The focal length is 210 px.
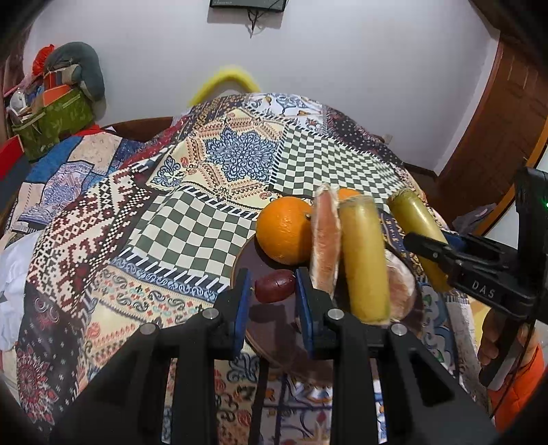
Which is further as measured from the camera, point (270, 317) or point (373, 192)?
point (373, 192)

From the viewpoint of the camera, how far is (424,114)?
126.8 cm

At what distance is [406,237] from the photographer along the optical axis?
167mm

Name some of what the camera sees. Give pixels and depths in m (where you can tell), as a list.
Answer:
- wooden door (497, 136)
- pink pomelo wedge (325, 236): 0.150 m
- dark brown plate (274, 328): 0.149 m
- patchwork quilt (219, 164): 0.291 m
- small dark red fruit (274, 286): 0.114 m

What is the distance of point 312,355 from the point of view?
0.064m

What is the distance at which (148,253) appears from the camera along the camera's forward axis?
0.558 ft

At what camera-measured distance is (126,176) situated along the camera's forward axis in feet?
0.752

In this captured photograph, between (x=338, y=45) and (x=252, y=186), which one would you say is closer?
(x=252, y=186)

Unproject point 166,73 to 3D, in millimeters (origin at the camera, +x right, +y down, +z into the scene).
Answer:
(-646, -881, 910)

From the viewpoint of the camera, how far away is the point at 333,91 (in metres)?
1.157

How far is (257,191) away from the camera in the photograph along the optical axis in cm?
28.5

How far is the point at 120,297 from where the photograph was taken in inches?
5.21

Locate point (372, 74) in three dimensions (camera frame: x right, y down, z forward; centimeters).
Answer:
(65.2, -97.9, 105.0)

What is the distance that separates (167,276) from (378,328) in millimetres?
166

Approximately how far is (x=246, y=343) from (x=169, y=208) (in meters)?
0.155

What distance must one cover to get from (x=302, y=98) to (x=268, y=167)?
0.302 meters

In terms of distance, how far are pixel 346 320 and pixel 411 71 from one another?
5.694 feet

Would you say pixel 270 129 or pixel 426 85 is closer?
pixel 270 129
